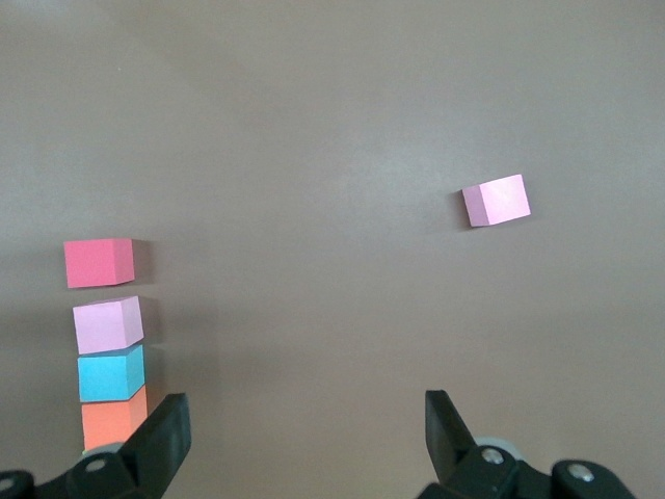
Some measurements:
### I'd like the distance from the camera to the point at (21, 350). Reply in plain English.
The point at (21, 350) lies at roughly 563 mm from the camera.

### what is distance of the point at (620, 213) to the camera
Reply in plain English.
The range from the camera to the point at (620, 213) is 633 mm.

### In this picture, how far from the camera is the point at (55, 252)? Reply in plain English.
The point at (55, 252) is at a depth of 563 mm.

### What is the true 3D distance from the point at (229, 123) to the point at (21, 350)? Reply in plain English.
Straight-line distance, the point at (229, 123) to the point at (21, 350): 437 mm.

